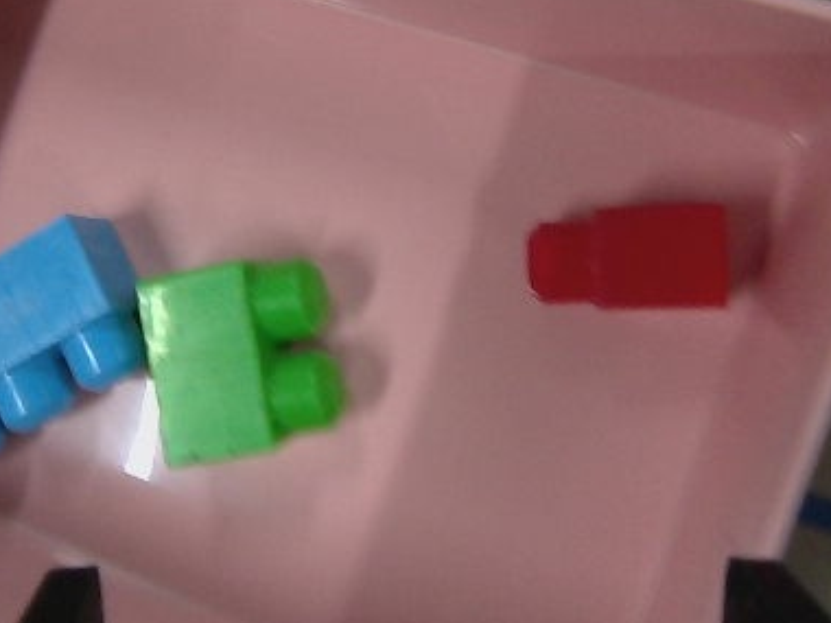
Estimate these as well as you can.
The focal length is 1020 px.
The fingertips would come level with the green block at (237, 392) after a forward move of 16.4 centimetres.
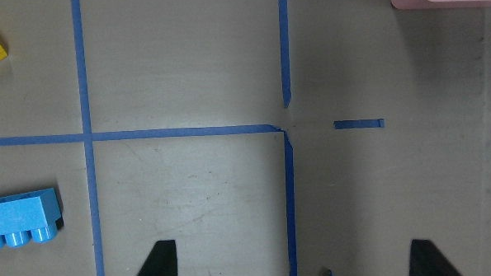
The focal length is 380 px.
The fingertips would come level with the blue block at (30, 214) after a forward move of 26.5 centimetres.
